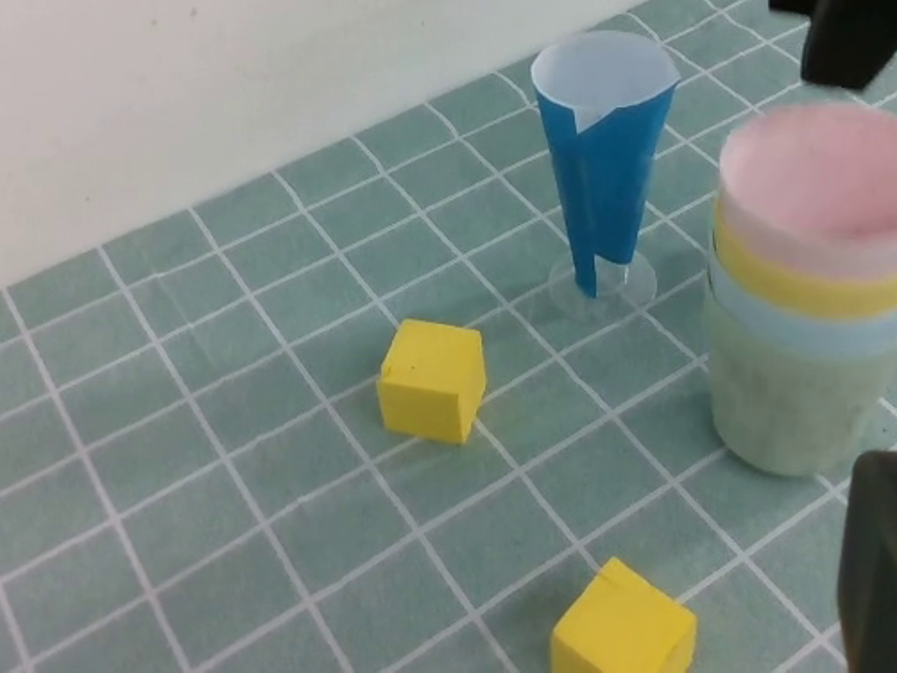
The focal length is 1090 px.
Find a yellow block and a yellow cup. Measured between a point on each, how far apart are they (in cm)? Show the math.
Yellow block: pixel (622, 627), depth ≈ 36.8 cm
Yellow cup: pixel (801, 292), depth ≈ 35.4 cm
Difference in the image plane ≈ 12.6 cm
Depth difference = 36.8 − 35.4 = 1.4 cm
Distance = √(difference in the image plane² + depth difference²) = √(12.6² + 1.4²) = 12.7 cm
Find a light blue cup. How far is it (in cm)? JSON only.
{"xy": [811, 337], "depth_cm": 36.7}
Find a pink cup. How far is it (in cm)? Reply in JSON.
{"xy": [837, 190], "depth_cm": 35.3}
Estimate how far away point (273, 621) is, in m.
0.418
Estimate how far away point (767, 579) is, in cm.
41.9
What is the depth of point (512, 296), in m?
0.535
